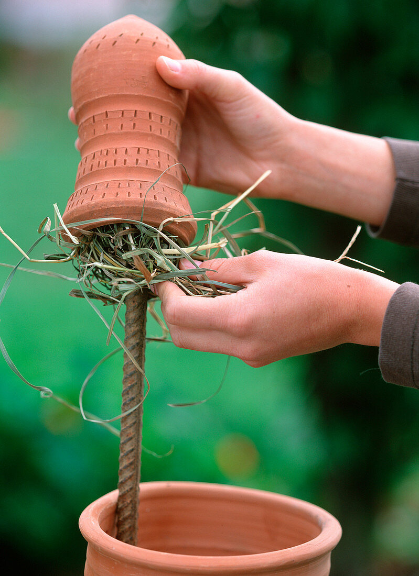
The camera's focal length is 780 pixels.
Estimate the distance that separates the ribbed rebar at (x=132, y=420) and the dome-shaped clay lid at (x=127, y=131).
22.2 centimetres
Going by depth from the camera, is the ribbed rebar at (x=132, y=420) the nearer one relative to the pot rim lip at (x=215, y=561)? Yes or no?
no
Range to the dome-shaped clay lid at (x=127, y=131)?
59.2 centimetres
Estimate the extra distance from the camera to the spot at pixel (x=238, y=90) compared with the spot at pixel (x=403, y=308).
15.5 centimetres
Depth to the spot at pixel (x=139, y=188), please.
57.4 centimetres
